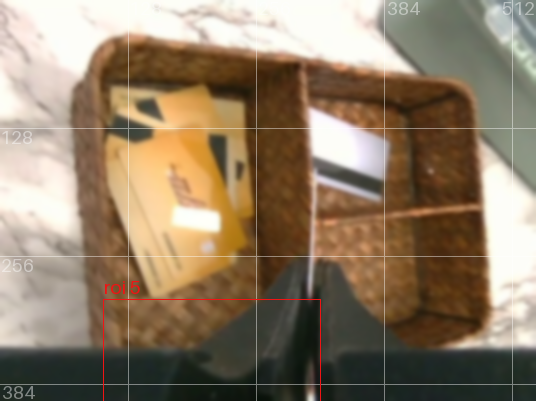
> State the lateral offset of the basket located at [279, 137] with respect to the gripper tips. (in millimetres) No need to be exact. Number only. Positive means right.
-28
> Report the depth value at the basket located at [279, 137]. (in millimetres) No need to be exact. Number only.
285
